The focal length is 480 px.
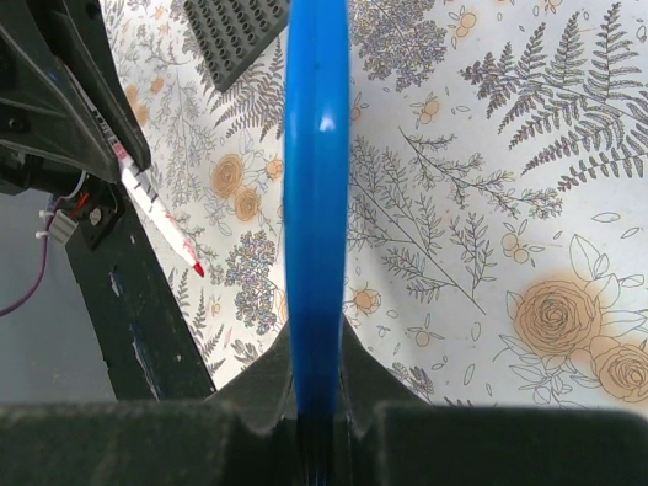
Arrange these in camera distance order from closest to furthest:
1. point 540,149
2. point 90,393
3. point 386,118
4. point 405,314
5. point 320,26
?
1. point 320,26
2. point 540,149
3. point 405,314
4. point 386,118
5. point 90,393

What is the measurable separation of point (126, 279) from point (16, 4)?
0.323 metres

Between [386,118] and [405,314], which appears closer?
[405,314]

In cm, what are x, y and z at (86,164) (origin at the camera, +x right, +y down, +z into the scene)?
(-11.3, -3.8, 23.0)

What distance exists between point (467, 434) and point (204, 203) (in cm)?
42.7

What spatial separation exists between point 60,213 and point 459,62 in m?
0.516

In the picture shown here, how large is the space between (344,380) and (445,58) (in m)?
0.283

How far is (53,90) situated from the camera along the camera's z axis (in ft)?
0.714

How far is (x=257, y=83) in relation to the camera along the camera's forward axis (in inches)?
16.78

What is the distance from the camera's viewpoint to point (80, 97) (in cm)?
22.1

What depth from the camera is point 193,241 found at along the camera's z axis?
440mm

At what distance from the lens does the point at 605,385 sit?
0.762 ft

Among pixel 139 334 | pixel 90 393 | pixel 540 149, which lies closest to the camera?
pixel 540 149

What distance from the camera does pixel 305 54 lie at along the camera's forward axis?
62 mm

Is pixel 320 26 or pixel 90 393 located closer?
pixel 320 26

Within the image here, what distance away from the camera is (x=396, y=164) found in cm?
32.6

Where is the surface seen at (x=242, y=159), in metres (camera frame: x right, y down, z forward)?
(-0.070, -0.072, 0.420)

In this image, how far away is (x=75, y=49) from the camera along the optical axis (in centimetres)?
23.0

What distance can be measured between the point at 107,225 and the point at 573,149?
46.0cm

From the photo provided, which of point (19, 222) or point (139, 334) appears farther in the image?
point (19, 222)

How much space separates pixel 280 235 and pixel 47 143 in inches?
6.93

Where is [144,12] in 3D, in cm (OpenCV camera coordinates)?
(-21.1, -27.0, 57.1)

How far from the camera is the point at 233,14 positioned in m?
0.450
